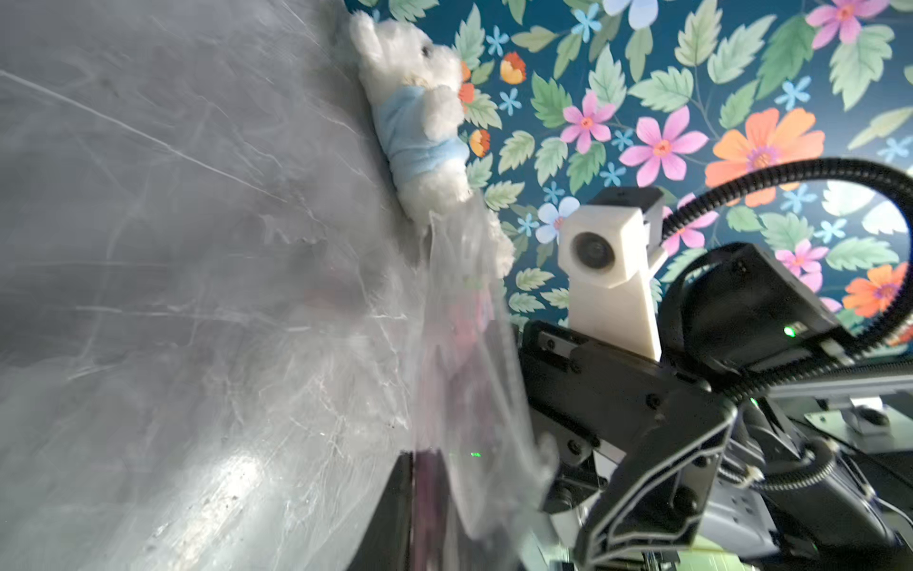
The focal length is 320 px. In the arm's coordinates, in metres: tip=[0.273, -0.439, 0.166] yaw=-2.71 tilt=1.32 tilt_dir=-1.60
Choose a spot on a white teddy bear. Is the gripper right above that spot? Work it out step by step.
White teddy bear: pixel (415, 114)
Spot straight below the gripper: (179, 485)
Error right in the picture ≈ 0.052 m
Error up in the picture ≈ 0.310 m
Picture right, in the arm's axes = (cos(yaw), sin(yaw)) = (cos(-2.71), sin(-2.71)) = (-0.908, -0.418)
Picture up, in the arm's axes = (-sin(yaw), cos(yaw)) = (0.418, -0.908)
Move = error right · picture right + error up · picture up = 0.052 · (-0.908, -0.418) + 0.310 · (0.418, -0.908) = (0.082, -0.303) m
New position = tip + move = (0.273, -0.439) + (0.082, -0.303) = (0.355, -0.742) m
Length of the move = √(0.082² + (-0.303)²) = 0.314 m
Lined up (within 0.02 m)? 0.314 ≥ 0.02, so no
